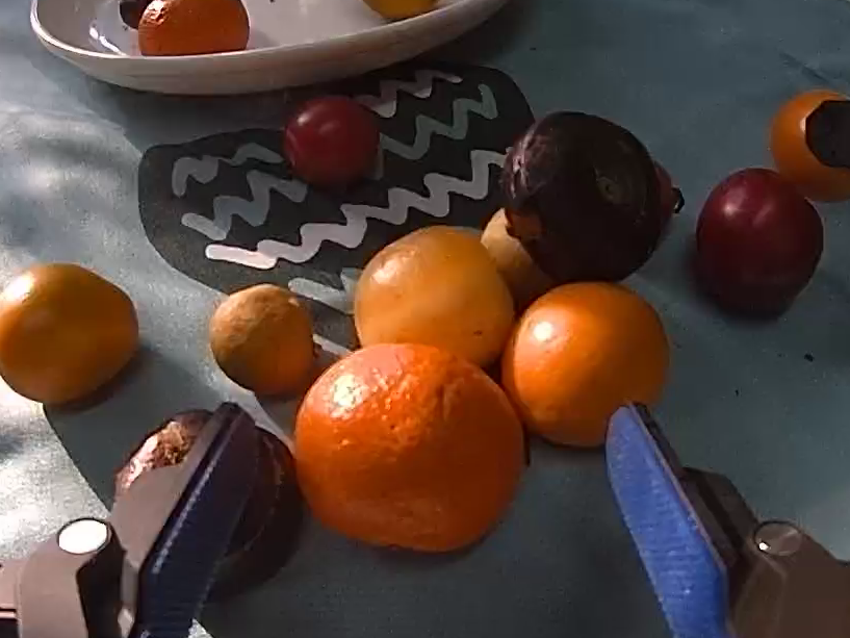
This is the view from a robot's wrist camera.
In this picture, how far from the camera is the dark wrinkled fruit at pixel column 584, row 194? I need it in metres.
It's 0.146 metres away.
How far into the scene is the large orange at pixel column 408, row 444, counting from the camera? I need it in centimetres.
10.8 centimetres or so.
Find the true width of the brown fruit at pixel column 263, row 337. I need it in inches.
Roughly 1.0 inches.
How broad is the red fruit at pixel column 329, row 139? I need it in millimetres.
31 millimetres
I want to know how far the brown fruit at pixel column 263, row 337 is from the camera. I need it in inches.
Looks like 5.8 inches.
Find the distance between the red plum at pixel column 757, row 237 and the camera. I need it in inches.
6.2 inches or so.
